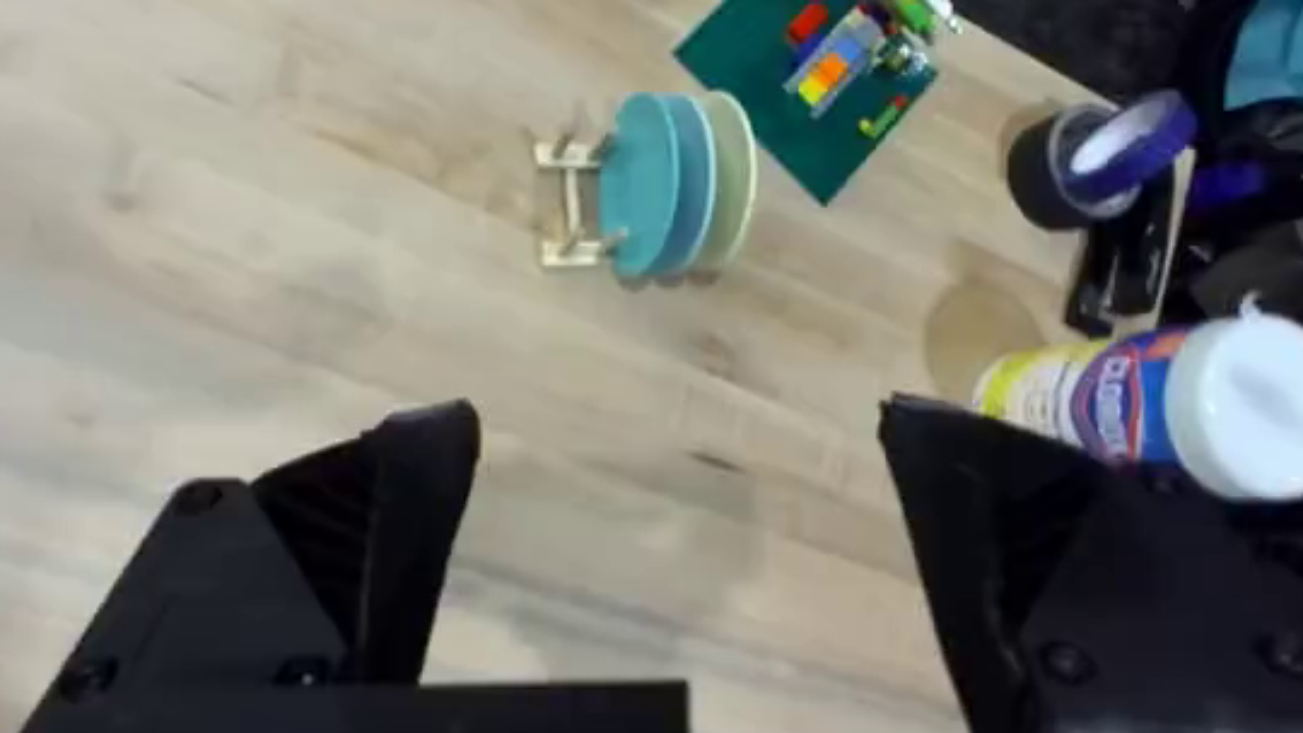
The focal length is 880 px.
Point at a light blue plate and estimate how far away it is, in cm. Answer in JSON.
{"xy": [640, 174], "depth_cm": 52.8}
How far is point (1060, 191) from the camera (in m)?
0.682
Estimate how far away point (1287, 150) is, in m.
1.772
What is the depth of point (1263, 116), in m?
1.779
